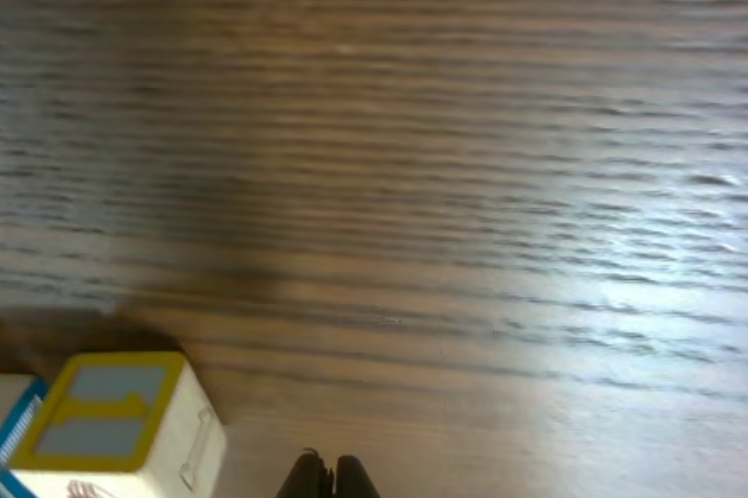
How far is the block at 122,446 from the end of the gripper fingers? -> 4.2 cm
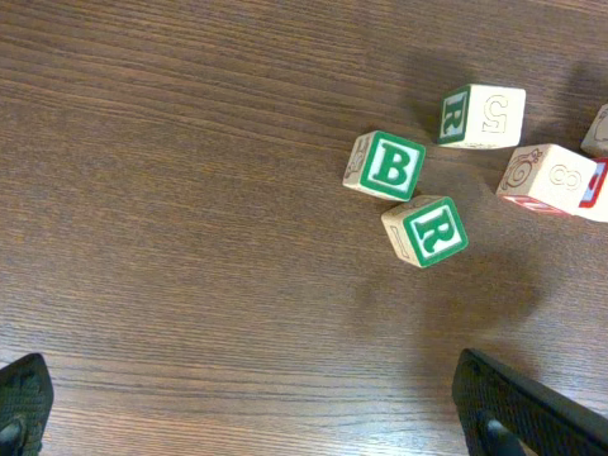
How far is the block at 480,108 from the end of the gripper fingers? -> 19.4 cm
